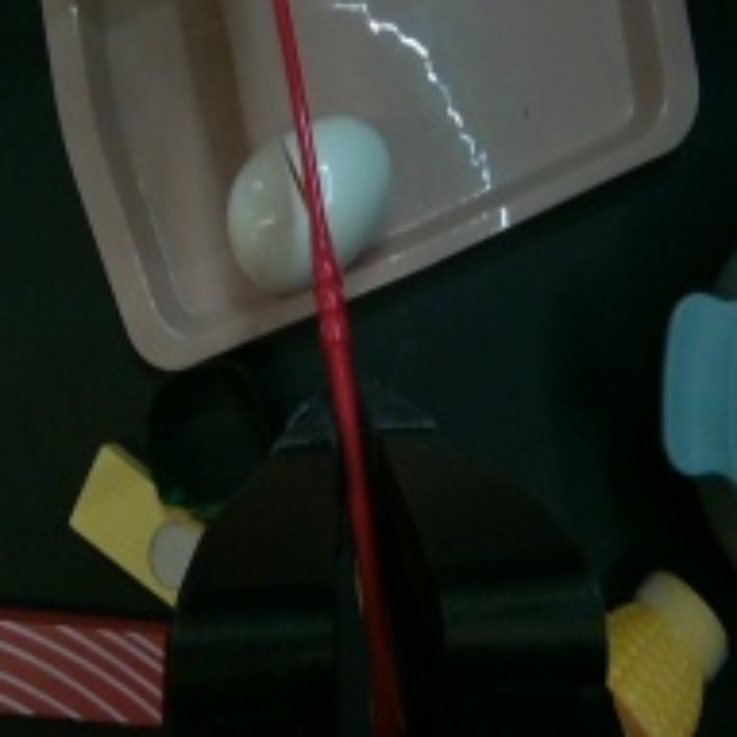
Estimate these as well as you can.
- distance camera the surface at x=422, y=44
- 9.4 inches
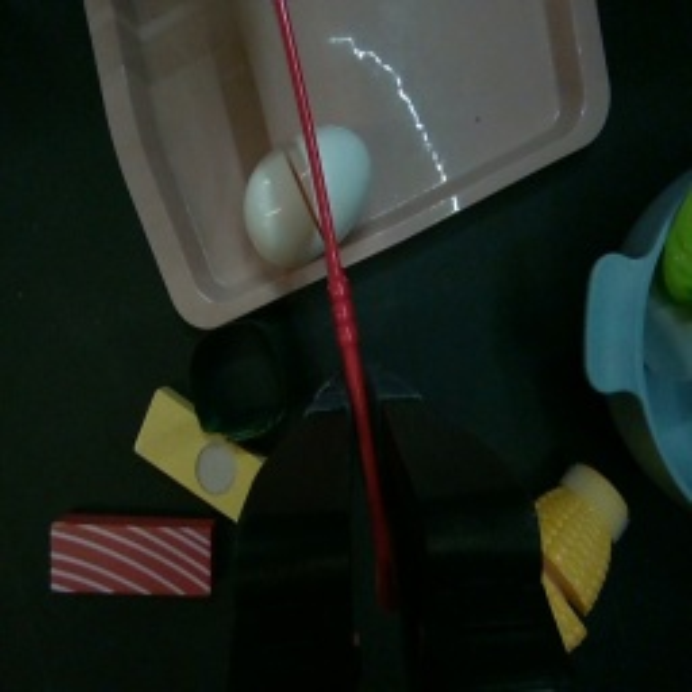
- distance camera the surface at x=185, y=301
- 8.2 inches
